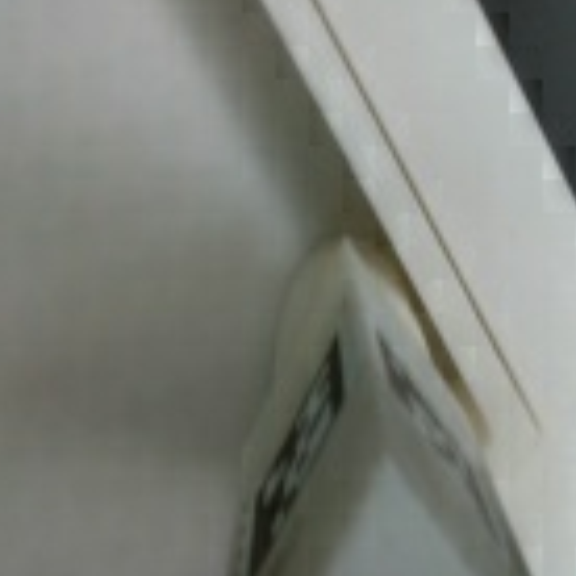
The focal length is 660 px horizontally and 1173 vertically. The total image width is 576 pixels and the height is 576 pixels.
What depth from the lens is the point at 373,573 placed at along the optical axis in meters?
0.064

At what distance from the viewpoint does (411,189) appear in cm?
12.3

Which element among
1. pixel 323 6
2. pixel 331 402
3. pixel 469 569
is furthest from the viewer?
pixel 323 6

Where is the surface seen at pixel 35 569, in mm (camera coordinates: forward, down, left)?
(162, 38, 61)

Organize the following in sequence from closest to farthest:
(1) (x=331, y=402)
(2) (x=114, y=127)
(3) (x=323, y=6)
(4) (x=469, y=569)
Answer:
(4) (x=469, y=569) → (1) (x=331, y=402) → (3) (x=323, y=6) → (2) (x=114, y=127)

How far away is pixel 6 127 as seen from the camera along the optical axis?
149mm

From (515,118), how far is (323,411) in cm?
5.4

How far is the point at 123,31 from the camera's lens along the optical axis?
14.6 cm

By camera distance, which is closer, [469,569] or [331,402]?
[469,569]

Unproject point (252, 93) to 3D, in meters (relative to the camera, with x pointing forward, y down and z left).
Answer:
(0.147, -0.024, 0.008)

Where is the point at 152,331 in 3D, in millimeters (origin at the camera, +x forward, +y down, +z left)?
(154, 6, 31)

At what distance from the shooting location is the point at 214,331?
0.503ft

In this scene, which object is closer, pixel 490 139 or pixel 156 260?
pixel 490 139

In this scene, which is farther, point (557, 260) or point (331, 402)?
point (557, 260)

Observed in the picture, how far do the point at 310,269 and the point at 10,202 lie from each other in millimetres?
68

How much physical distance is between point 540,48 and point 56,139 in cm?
10.8

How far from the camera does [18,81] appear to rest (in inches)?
5.83

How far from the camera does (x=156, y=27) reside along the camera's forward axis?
146mm

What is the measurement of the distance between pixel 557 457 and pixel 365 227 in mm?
49

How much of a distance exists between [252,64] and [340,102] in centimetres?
3.2

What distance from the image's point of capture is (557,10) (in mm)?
145

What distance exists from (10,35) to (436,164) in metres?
0.093

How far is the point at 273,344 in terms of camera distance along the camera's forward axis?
15.3 cm
